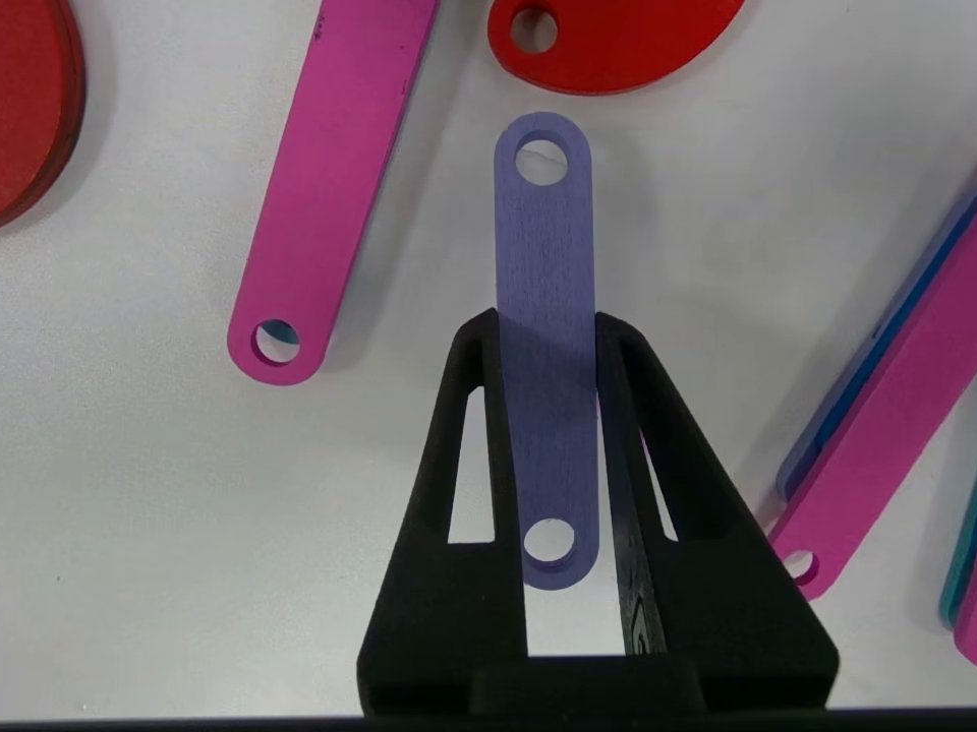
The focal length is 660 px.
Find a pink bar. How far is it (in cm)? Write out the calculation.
Pixel: (325, 183)
Endpoints: (273, 166), (375, 199)
Apparent size = sqrt((375 - 273)^2 + (199 - 166)^2) = 107 px
Physical size ≈ 2.0 cm
Distance from the camera = focal length * physical size / apparent size = 660 * 2.0 / 107 = 12.3 cm
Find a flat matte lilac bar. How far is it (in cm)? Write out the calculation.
Pixel: (543, 265)
Endpoints: (542, 113), (550, 589)
Apparent size = sqrt((550 - 542)^2 + (589 - 113)^2) = 476 px
Physical size ≈ 9.0 cm
Distance from the camera = focal length * physical size / apparent size = 660 * 9.0 / 476 = 12.5 cm
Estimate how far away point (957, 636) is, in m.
0.168
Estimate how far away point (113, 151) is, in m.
0.132
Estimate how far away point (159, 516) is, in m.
0.151
